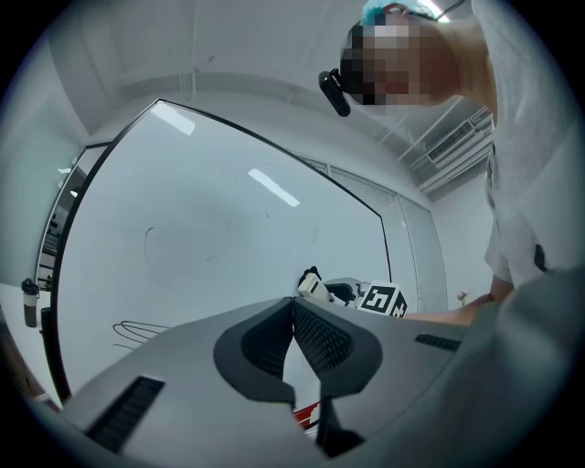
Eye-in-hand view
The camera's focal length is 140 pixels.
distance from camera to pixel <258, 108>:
1.25 meters
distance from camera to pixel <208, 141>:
0.28 meters
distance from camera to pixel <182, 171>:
0.23 meters
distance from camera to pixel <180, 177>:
0.22 meters
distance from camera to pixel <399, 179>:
1.70 meters
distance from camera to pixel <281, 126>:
1.25 meters
